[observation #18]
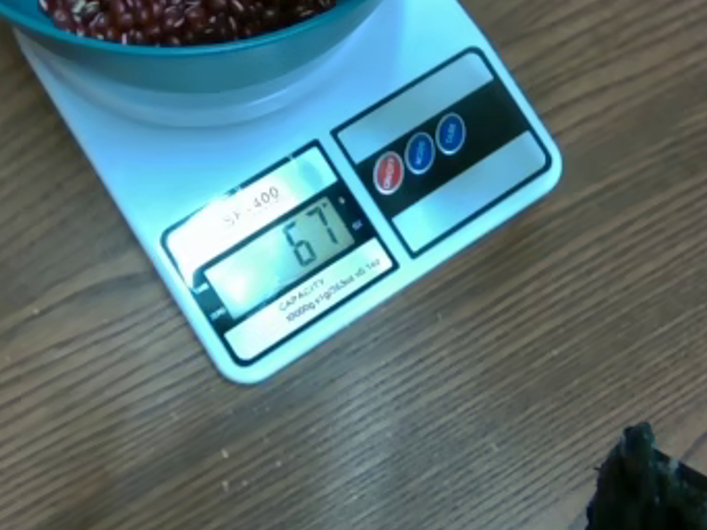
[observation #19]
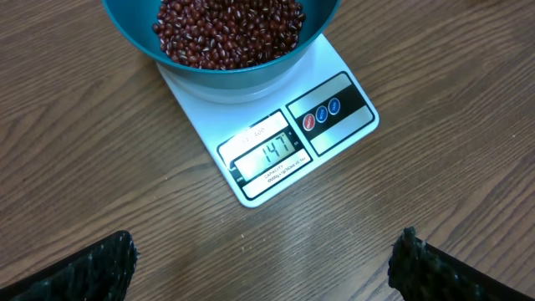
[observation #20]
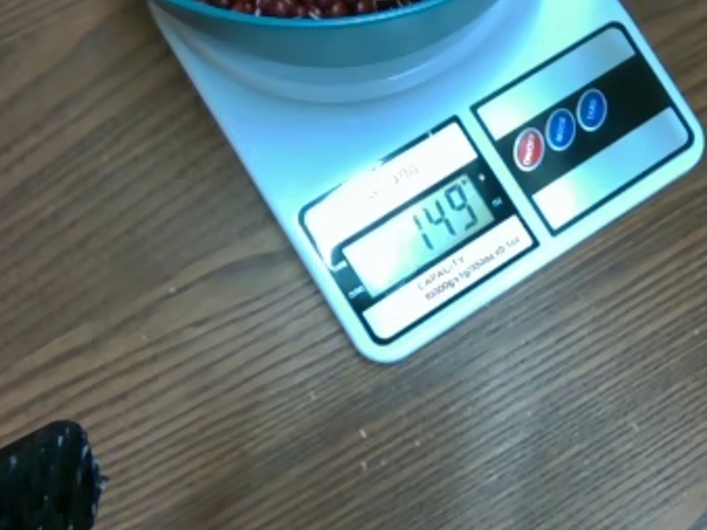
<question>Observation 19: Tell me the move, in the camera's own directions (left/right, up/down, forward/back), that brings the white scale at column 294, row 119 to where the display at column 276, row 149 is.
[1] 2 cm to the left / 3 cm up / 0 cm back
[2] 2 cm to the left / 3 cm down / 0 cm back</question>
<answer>[2]</answer>
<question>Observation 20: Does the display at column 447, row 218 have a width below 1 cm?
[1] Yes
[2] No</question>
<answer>[2]</answer>
